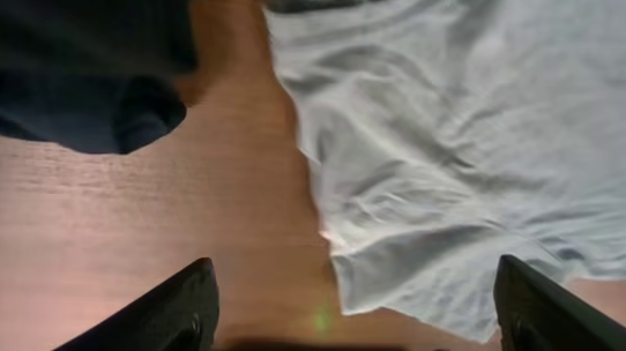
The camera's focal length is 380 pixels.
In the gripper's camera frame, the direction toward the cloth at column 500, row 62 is up.
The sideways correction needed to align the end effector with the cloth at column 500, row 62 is 82mm right.
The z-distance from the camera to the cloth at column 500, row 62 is 216mm.
